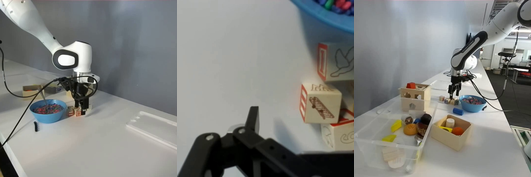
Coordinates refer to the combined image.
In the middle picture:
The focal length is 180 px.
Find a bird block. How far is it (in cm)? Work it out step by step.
Position in the image: (346, 63)
Edge pixels: (340, 80), (341, 43)
Span in pixels = √((341 − 340)² + (80 − 43)²) = 37 px
Physical span ≈ 3.0 cm
Distance = focal length × physical span ÷ span in pixels = 180 × 3.0 ÷ 37 = 14.6 cm
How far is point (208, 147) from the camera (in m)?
0.10
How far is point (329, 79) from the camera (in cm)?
14.8
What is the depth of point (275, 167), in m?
0.08
